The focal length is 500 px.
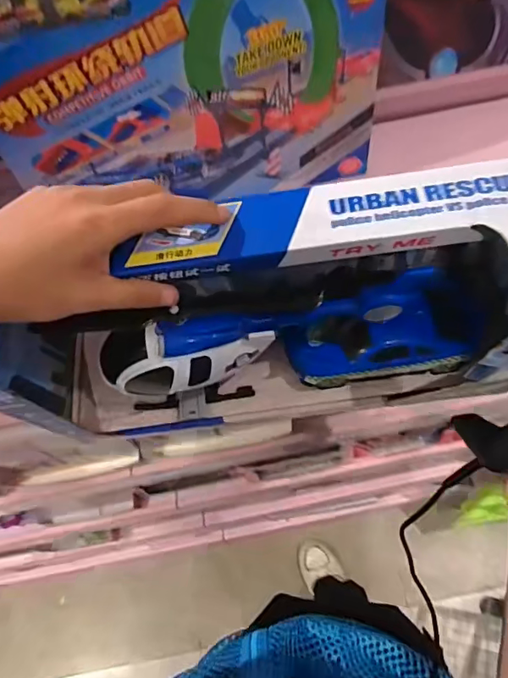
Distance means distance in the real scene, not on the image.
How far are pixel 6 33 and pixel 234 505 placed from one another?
3.394ft

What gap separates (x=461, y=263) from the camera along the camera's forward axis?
0.406m

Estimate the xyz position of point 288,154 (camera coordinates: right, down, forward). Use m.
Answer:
(0.043, -0.218, 0.571)

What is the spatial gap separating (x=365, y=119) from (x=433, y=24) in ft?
0.428

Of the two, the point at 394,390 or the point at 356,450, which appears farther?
the point at 356,450

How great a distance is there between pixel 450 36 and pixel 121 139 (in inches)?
15.52

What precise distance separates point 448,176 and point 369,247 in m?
0.070

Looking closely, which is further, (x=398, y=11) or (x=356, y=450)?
(x=356, y=450)

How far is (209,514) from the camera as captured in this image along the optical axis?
120.7 centimetres

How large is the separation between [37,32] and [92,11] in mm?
51

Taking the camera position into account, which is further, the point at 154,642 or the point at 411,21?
the point at 154,642

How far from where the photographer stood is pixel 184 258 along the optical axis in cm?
31.8

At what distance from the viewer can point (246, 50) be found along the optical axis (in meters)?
0.453

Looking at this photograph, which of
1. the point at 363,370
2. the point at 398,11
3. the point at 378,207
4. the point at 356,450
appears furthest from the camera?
the point at 356,450

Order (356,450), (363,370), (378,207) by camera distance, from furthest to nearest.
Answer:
(356,450)
(363,370)
(378,207)

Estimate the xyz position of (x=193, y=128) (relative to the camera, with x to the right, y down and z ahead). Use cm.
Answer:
(-6.1, -22.4, 51.7)

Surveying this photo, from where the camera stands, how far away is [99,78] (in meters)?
0.452

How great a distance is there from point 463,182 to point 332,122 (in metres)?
0.276

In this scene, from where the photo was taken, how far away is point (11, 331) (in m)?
0.382

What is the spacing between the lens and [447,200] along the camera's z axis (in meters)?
0.305

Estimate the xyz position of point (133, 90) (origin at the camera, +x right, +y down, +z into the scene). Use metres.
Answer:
(-0.113, -0.239, 0.468)

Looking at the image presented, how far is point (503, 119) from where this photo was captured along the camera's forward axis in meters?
0.669

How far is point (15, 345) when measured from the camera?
1.265 feet
